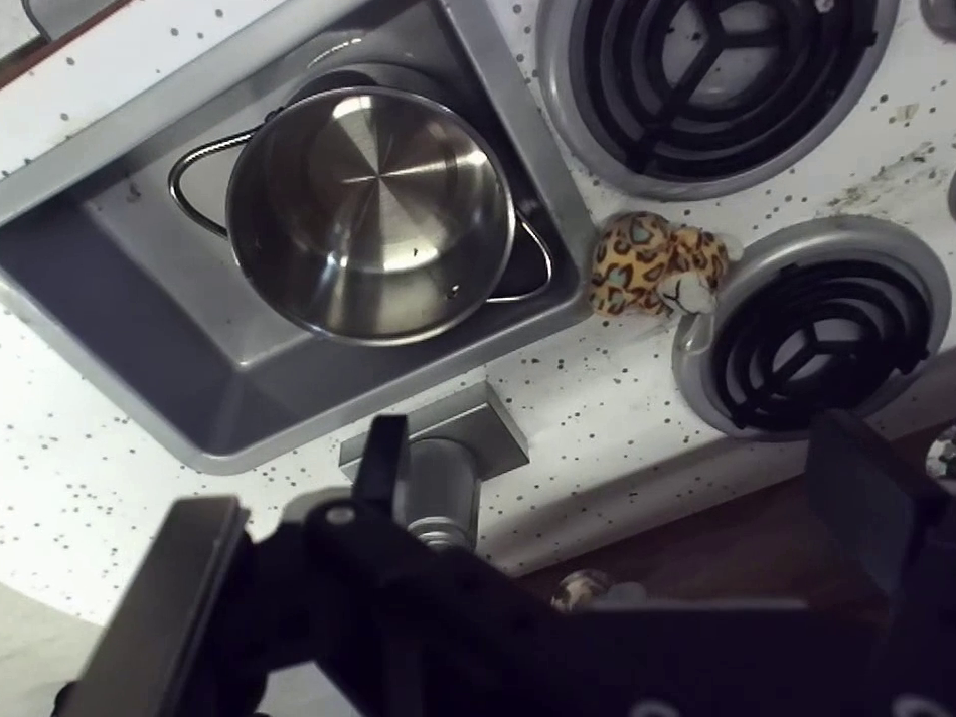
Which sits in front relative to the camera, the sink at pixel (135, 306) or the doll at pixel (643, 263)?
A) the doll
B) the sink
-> A
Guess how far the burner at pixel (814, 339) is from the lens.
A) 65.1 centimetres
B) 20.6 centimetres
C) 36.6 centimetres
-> C
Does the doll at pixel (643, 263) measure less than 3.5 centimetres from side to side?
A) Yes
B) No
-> B
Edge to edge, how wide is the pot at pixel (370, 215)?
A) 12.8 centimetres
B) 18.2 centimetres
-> A
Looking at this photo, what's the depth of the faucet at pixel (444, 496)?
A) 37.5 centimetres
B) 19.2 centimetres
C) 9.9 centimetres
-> A
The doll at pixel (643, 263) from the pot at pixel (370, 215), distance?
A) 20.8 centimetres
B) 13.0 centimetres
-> B
